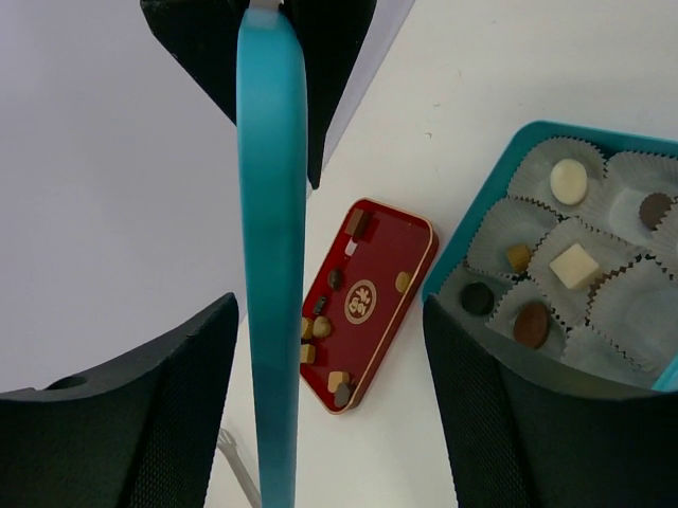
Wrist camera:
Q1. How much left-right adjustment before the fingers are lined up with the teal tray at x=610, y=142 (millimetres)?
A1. 201 millimetres right.

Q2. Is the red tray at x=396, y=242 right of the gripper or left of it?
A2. Right!

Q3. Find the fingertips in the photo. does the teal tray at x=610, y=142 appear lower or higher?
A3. The teal tray at x=610, y=142 is higher in the photo.

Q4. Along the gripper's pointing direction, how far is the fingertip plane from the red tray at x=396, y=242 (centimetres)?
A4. 24.5 centimetres along the approach axis.

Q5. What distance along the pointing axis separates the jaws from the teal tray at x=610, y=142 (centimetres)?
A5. I'd say 17.1 centimetres.

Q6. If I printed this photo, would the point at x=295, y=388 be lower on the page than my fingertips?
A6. Yes.

